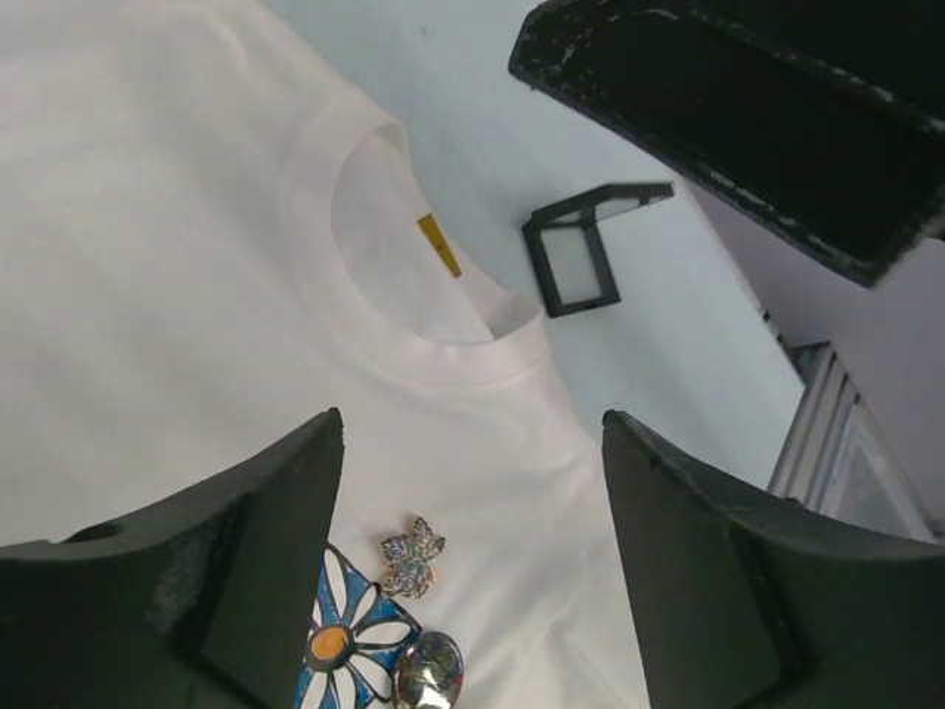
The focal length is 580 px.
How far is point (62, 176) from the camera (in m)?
0.238
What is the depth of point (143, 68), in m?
0.265
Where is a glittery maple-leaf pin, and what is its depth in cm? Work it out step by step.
Location: (408, 553)
Opposite edges: (413, 520), (413, 596)
Size in pixels = 596 - 520 = 76 px
Real size ≈ 3.6 cm
Depth = focal length × real size / size in pixels = 580 × 3.6 / 76 = 27.5 cm
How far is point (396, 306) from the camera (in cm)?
31.6
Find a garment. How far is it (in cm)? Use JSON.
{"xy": [188, 310], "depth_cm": 25.6}
